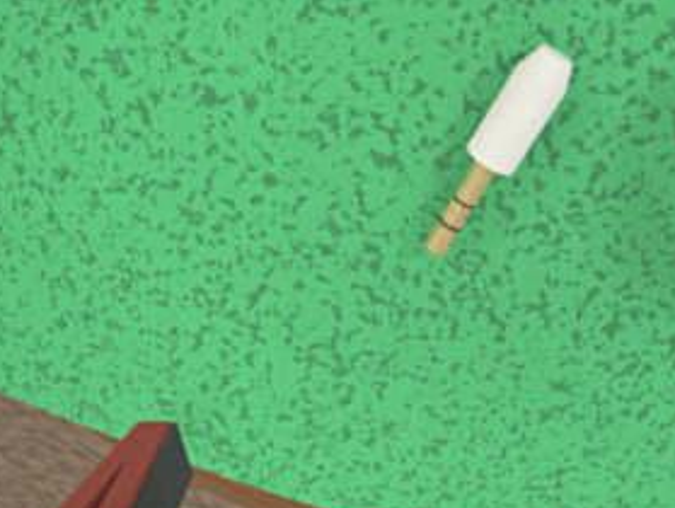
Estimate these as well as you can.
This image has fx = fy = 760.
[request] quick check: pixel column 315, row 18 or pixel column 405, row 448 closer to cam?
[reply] pixel column 315, row 18
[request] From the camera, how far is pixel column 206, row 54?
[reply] ~18.7 cm
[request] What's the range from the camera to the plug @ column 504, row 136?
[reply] ~17.4 cm
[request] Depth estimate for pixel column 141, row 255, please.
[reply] ~22.1 cm
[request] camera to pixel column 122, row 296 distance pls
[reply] ~23.0 cm
